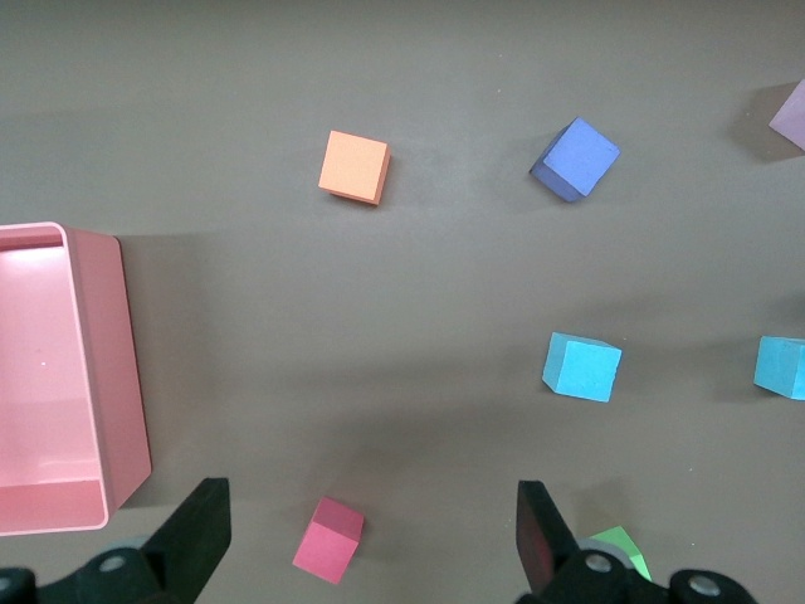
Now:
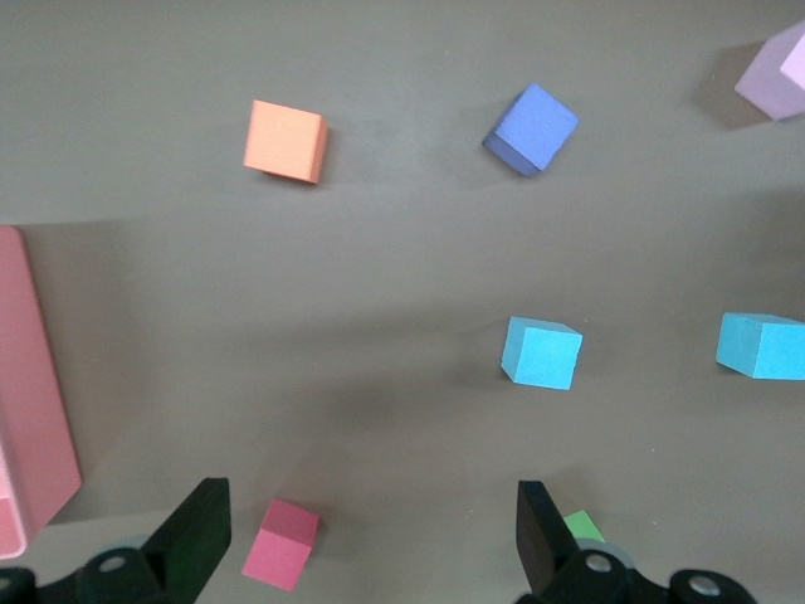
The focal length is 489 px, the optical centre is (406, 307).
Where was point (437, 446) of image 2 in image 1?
[479, 453]
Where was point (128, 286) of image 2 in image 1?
[206, 292]
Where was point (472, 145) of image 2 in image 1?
[520, 173]
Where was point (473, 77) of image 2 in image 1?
[522, 113]
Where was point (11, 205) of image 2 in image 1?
[113, 219]
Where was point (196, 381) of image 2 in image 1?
[260, 382]
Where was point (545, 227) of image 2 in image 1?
[586, 249]
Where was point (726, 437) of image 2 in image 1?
[766, 459]
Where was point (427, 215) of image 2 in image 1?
[476, 236]
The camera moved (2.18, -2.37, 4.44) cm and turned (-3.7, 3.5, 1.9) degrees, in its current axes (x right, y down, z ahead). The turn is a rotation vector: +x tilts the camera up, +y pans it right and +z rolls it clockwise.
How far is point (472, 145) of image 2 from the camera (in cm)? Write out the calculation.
Match in image 1: (520, 173)
Lens distortion: small
With the camera's turn undone = (520, 173) rotated by (3.7, -3.5, -1.9) degrees = (486, 137)
Parallax in x = 486 - 472 = 14 px
Pixels from centre = 486 - 406 = 80 px
Depth = (focal length * move right - pixels from centre * move ahead) / parallax = (489 * 2.18 - 80 * 4.44) / 14 = (1066.02 - 355.2) / 14 = 710.82 / 14 = 50.8 cm
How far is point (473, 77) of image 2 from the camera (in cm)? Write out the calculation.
Match in image 1: (522, 113)
Lens distortion: small
With the camera's turn undone = (522, 113) rotated by (3.7, -3.5, -1.9) degrees = (487, 75)
Parallax in x = 487 - 473 = 14 px
Pixels from centre = 487 - 406 = 81 px
Depth = (focal length * move right - pixels from centre * move ahead) / parallax = (489 * 2.18 - 81 * 4.44) / 14 = (1066.02 - 359.64) / 14 = 706.38 / 14 = 50.5 cm
